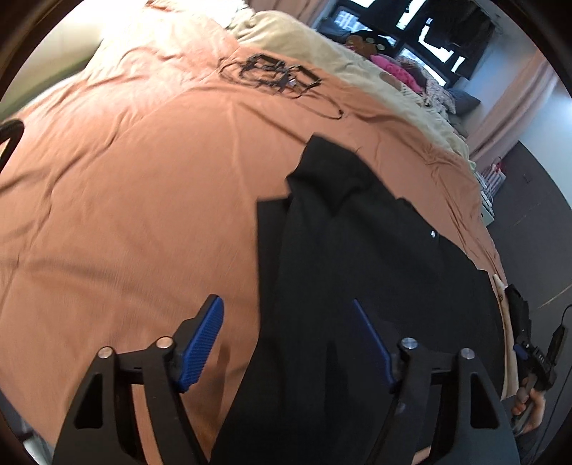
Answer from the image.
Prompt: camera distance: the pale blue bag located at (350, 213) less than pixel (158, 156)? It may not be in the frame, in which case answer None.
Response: None

Prompt: Where in the image can you see a bed? It may not be in the frame, in which case answer None.
Response: (125, 197)

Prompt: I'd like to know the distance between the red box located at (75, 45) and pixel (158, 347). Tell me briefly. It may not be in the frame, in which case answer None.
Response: None

Prompt: Do you have the black garment in sight?
Response: yes

